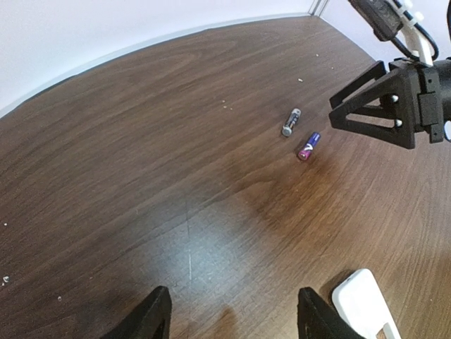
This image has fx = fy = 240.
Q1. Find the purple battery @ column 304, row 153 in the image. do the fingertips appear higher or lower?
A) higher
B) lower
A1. B)

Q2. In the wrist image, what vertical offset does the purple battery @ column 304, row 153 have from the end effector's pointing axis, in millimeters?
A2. up: 10 millimetres

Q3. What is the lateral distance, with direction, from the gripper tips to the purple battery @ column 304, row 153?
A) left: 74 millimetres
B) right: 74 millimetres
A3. B)

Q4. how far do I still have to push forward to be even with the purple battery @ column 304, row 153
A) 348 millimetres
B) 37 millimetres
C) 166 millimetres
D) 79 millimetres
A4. C)

